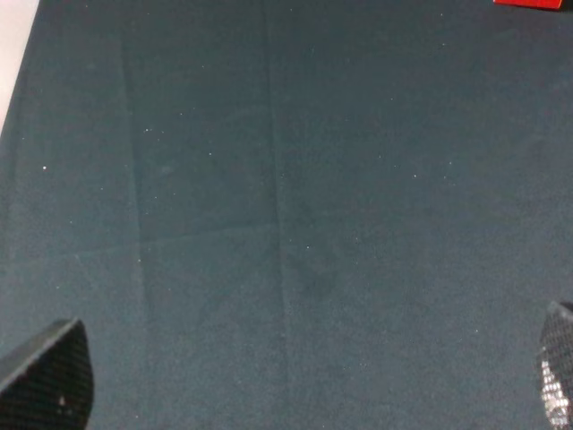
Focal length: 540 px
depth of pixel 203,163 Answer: approximately 414 mm
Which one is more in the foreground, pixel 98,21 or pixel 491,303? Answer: pixel 491,303
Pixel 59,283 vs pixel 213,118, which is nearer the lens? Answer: pixel 59,283
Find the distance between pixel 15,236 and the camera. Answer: approximately 391 mm
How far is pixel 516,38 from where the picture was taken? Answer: approximately 448 mm
